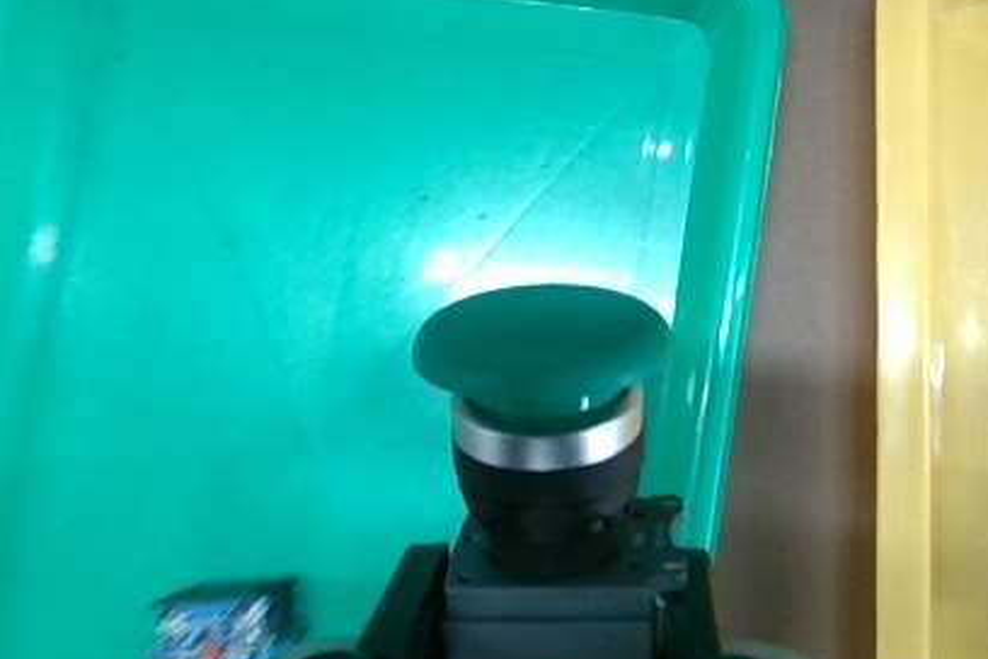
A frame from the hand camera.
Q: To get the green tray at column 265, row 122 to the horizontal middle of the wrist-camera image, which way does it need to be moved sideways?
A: right
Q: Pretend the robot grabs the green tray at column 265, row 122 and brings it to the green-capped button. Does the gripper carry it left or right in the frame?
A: right
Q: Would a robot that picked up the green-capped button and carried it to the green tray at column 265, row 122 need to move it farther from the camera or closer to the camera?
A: farther
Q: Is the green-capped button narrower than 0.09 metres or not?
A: yes
